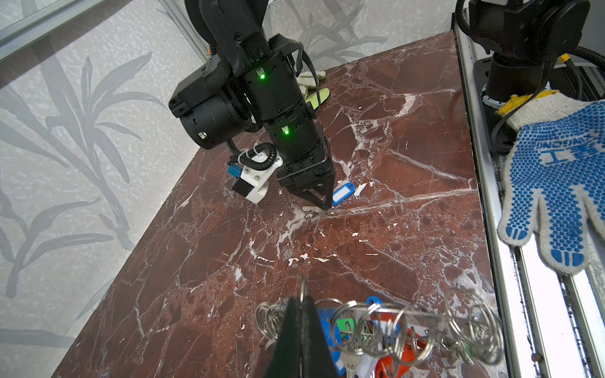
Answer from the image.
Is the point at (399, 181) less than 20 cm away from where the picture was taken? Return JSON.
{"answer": false}

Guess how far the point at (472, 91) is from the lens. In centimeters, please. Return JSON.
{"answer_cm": 35.1}

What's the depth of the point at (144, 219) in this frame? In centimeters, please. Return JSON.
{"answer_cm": 59.6}

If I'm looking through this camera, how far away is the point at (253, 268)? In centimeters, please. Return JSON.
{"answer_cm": 35.3}

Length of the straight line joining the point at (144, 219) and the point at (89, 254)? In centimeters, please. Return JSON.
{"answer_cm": 13.0}

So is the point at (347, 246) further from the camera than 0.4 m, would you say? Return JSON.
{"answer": false}

